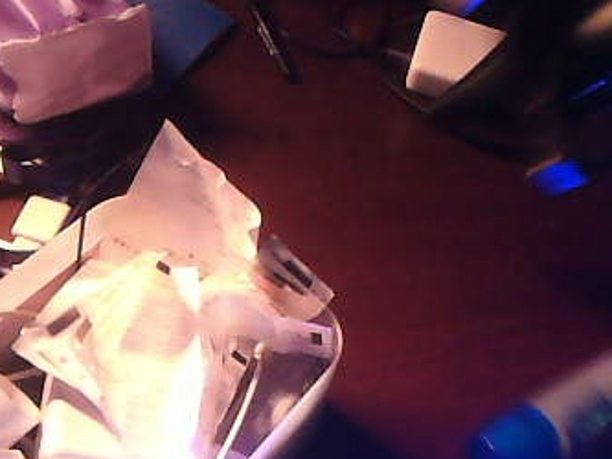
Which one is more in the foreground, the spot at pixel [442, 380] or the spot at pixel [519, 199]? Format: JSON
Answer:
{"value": "spot at pixel [442, 380]"}
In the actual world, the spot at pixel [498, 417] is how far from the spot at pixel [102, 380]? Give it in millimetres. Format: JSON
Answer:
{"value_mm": 233}
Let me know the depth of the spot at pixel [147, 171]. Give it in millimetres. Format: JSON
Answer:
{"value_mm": 430}
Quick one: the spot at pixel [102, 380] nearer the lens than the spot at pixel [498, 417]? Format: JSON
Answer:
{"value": true}
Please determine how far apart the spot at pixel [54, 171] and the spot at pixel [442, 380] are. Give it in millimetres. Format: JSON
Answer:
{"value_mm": 278}
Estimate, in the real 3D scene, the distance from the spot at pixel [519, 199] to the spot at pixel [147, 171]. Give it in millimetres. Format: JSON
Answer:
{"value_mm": 293}
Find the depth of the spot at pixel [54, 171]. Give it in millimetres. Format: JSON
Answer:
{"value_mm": 553}
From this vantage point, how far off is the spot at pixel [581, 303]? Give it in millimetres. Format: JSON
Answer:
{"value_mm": 550}
